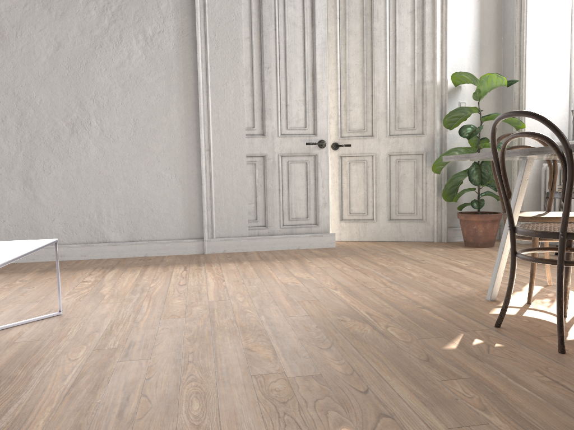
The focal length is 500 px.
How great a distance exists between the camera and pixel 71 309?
2.66 meters

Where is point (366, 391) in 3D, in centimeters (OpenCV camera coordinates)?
(25, 55, 157)

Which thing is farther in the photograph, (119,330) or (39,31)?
(39,31)

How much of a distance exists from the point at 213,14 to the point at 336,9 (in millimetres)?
1315

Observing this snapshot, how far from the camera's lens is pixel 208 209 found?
4.54 meters

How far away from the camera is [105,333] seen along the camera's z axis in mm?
2235

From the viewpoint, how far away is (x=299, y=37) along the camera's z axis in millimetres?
4609

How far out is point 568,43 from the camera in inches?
183

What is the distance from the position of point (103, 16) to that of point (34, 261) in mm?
2186

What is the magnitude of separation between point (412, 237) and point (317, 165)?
124cm

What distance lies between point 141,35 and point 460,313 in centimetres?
350

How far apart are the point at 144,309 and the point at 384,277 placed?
61.6 inches

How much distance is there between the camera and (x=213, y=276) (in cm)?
347

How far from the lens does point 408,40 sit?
489 cm

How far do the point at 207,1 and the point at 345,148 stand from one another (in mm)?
1895

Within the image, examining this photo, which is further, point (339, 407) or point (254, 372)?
point (254, 372)

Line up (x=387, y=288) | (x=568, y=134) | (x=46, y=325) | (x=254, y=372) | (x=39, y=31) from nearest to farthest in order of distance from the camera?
(x=254, y=372) → (x=46, y=325) → (x=387, y=288) → (x=39, y=31) → (x=568, y=134)

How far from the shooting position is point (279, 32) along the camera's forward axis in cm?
457

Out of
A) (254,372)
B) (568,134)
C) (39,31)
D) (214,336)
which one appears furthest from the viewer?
(568,134)

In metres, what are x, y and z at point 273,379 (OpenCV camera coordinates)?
(-0.04, 0.54, 1.69)

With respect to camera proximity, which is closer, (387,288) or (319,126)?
(387,288)

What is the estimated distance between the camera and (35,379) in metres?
1.73

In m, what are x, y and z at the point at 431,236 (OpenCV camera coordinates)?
(1.45, 0.17, 4.98)
